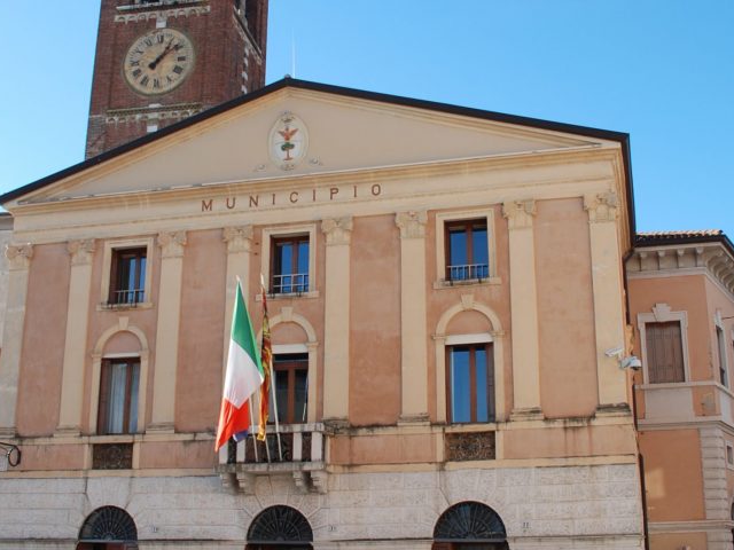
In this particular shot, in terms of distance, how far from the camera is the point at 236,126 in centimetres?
2558

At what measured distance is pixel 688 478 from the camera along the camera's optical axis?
25774 millimetres

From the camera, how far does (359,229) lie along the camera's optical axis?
23.9 meters

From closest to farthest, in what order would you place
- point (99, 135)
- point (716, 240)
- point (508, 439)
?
point (508, 439) < point (716, 240) < point (99, 135)

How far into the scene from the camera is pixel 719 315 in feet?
91.5

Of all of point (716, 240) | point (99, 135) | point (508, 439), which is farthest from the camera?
point (99, 135)

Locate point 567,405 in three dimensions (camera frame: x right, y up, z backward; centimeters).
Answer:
(409, -266, -2153)

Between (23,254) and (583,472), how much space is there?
1446 centimetres

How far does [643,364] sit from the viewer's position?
89.0 ft

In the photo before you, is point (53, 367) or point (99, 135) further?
point (99, 135)

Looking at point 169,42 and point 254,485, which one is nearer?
point 254,485

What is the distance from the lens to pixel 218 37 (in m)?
43.7

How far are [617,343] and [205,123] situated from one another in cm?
1116

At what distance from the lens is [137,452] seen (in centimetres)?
2383

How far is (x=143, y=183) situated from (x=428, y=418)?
9354mm

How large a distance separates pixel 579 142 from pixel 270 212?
23.7ft

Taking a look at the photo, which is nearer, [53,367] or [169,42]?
[53,367]

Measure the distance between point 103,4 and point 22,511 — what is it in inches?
1080

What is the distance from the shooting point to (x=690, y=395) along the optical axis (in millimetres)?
26317

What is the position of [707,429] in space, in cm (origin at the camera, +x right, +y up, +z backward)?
(838, -380, -2589)

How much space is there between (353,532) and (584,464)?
4968mm

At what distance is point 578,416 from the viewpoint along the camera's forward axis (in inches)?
840

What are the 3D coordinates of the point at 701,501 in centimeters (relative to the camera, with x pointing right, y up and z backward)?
(811, -549, -2549)
